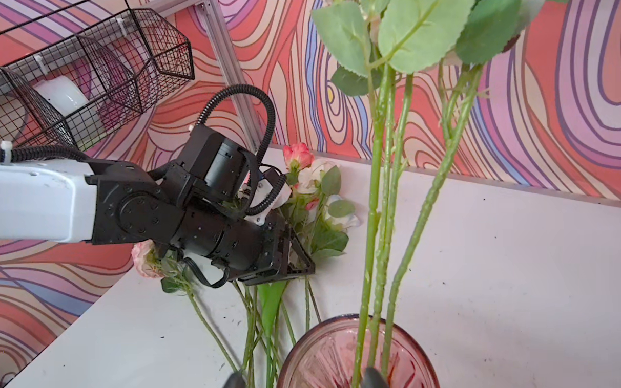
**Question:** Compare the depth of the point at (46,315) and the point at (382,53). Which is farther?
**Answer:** The more distant is the point at (46,315).

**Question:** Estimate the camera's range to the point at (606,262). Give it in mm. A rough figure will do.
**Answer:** The depth is 462 mm.

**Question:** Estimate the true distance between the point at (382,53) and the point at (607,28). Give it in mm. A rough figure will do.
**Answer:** It comes to 474 mm.

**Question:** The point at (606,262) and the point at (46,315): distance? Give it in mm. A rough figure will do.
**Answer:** It comes to 915 mm.

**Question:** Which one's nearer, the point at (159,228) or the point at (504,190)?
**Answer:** It's the point at (159,228).

